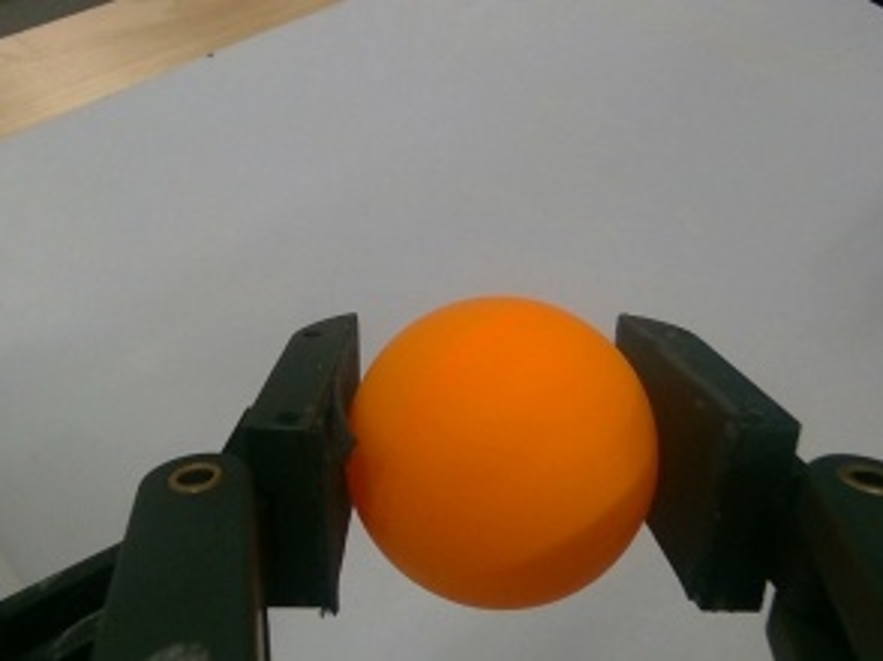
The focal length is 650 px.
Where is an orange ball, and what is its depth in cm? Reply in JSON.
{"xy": [506, 452], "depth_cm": 7.9}
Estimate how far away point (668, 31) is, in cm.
39.9
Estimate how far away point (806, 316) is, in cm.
29.5
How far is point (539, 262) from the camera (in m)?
0.295
